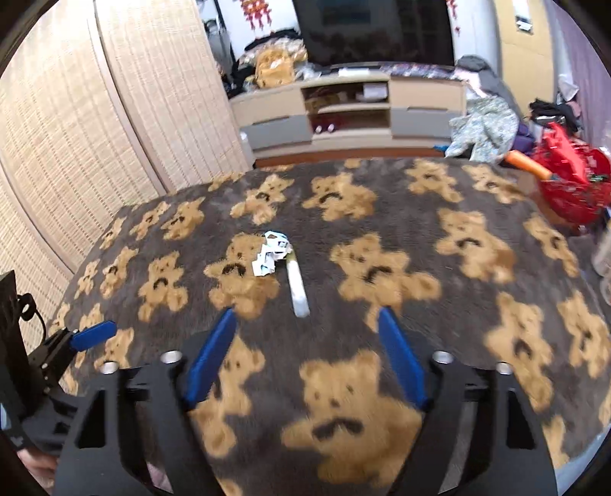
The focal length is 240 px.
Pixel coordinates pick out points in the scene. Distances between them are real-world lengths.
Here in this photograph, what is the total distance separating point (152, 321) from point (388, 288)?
0.30 meters

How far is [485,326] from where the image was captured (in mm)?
172

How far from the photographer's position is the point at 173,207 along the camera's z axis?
471 millimetres

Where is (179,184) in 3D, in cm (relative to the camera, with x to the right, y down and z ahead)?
(-45.7, -24.1, 74.7)

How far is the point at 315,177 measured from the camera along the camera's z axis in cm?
40.8

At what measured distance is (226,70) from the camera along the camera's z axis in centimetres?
134.4

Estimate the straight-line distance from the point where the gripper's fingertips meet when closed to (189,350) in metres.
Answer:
0.07

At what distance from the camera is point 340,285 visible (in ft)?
0.81

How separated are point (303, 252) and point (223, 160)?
33.06 inches

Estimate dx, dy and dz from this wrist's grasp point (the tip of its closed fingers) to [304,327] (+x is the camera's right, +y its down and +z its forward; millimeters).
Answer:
(-1, 39, 95)

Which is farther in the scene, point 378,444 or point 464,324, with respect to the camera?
point 464,324

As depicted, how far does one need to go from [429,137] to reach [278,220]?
52.18 inches

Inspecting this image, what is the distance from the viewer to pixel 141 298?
0.30m

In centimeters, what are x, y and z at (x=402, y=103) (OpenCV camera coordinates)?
(55.6, -84.4, 106.5)

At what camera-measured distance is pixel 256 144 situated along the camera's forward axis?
1.44 meters

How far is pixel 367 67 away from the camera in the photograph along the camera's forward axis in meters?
1.19

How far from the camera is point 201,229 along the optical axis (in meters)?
0.38

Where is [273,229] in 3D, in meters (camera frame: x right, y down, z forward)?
(-0.045, -0.031, 0.334)

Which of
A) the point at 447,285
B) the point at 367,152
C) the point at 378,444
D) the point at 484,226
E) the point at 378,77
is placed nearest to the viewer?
the point at 378,444

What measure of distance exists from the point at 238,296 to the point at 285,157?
139.3 centimetres

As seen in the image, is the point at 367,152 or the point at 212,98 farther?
the point at 367,152

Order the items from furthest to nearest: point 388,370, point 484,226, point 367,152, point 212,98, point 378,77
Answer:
1. point 367,152
2. point 378,77
3. point 212,98
4. point 484,226
5. point 388,370

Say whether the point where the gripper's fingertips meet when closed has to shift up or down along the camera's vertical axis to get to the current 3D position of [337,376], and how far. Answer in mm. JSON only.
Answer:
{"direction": "down", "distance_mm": 74}

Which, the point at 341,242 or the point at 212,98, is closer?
the point at 341,242

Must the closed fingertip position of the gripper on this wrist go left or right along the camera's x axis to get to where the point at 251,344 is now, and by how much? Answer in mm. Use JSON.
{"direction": "left", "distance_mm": 55}

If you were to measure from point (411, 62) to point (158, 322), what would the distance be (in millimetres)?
1851

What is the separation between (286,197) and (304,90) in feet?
3.88
